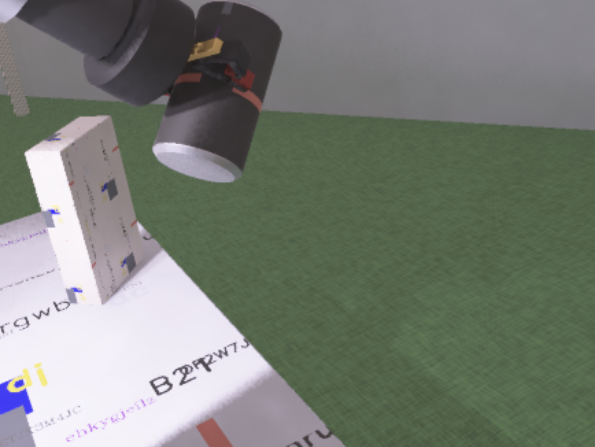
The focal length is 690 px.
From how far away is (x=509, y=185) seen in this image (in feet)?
7.693

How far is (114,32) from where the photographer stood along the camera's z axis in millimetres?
420

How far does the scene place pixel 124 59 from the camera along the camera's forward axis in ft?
1.377

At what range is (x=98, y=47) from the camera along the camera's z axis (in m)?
0.424

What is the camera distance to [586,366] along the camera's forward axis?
1.541m

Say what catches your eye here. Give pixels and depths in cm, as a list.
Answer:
- box (87, 207): 65.8 cm
- can (213, 106): 46.7 cm
